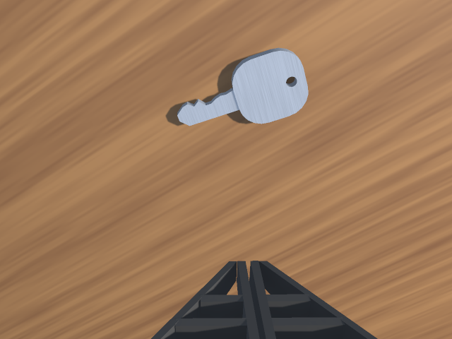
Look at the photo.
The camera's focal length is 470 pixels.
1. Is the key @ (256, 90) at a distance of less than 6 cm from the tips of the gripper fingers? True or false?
false
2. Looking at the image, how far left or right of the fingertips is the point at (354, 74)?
4.9 cm to the right, more or less.
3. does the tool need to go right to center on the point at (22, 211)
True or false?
false
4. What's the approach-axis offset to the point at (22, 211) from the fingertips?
Close to 9.5 cm.
